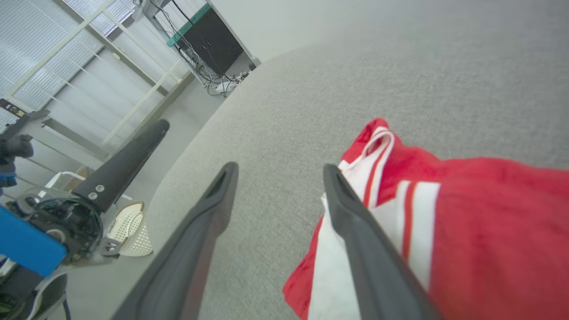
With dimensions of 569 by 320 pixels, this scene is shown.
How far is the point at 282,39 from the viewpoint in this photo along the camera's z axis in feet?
2.782

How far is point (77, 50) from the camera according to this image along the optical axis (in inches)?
78.02

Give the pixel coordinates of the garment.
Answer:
(489, 231)

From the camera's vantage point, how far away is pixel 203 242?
0.069 metres

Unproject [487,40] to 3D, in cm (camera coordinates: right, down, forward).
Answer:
(19.6, -11.2, 20.1)

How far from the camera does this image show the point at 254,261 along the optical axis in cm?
20.0

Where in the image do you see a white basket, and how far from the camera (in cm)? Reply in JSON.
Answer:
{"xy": [128, 231], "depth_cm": 93.9}

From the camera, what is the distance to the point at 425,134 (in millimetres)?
172

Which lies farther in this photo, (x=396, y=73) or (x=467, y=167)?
(x=396, y=73)

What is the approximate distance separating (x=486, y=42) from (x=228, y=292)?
1.113 feet

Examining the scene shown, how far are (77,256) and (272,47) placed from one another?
3.076ft

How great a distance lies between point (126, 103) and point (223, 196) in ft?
9.373

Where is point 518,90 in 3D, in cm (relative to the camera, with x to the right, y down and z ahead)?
(17.2, -4.8, 15.2)

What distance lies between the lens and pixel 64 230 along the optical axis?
0.415 feet

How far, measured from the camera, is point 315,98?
11.53 inches

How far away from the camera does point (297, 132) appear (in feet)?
0.878

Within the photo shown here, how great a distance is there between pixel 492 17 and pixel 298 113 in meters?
0.234

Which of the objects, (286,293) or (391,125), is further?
(391,125)

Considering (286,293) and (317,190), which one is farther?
(317,190)
